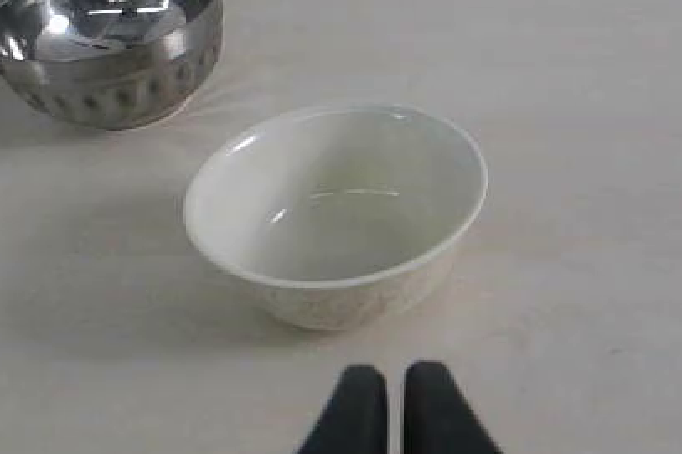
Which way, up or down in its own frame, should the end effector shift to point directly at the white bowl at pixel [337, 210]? down
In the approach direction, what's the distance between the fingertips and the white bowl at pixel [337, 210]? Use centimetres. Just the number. 28
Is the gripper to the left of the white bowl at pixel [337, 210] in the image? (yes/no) no
